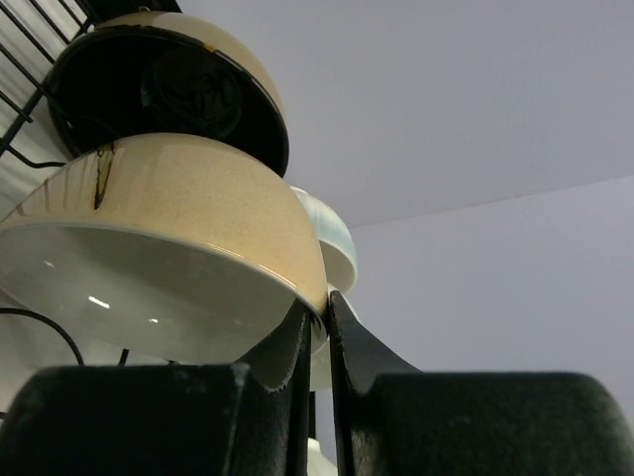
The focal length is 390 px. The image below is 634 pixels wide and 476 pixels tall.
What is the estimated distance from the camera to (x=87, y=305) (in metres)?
0.17

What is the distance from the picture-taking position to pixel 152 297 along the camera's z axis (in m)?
0.19

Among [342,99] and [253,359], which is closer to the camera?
[253,359]

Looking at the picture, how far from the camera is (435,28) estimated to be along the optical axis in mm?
365

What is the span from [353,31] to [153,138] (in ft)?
1.00

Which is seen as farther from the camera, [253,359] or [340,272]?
[340,272]

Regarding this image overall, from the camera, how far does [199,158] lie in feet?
0.40

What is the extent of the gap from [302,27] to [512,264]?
42.6 centimetres

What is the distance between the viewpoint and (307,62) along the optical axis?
0.39 metres

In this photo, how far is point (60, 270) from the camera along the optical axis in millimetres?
157

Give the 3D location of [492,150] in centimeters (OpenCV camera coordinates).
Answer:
(21.9, -12.3, 50.7)

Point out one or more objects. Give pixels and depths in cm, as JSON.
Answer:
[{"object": "beige bowl", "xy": [168, 198], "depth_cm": 10.6}]

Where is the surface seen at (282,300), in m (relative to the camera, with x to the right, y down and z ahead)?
(-0.018, 0.025, 0.171)

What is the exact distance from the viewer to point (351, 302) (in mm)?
593

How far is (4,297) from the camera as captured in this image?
146 millimetres

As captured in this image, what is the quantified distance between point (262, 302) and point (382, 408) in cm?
15.1

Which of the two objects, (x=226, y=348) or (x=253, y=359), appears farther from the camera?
(x=226, y=348)

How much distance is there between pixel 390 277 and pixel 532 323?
0.20 metres
